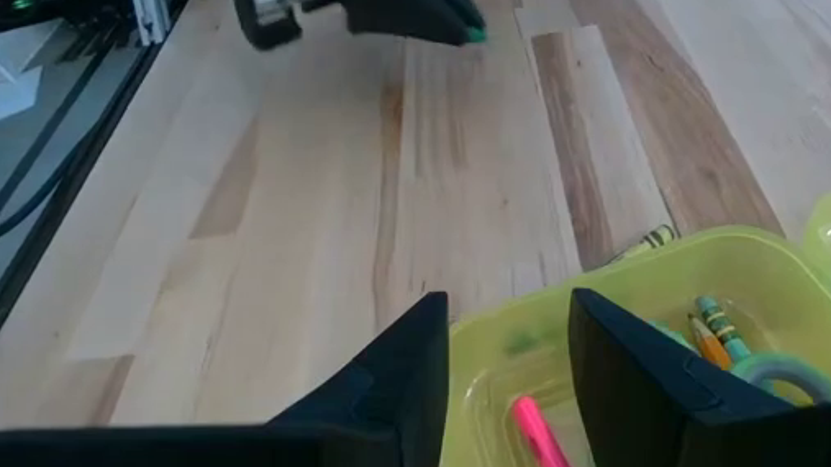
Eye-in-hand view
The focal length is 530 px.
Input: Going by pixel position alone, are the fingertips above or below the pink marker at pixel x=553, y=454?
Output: In the image, the fingertips are above the pink marker at pixel x=553, y=454.
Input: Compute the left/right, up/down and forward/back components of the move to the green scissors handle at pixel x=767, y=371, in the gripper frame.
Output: Shift 9.3 cm to the right, 5.3 cm down and 5.1 cm forward.
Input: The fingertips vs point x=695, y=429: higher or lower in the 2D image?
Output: In the 2D image, the fingertips appear higher than point x=695, y=429.
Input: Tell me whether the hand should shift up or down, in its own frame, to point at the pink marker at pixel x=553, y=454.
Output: For pointing at the pink marker at pixel x=553, y=454, the required vertical shift in the end effector's frame is down.
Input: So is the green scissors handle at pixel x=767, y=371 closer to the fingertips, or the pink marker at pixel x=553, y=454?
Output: The pink marker sits closer.
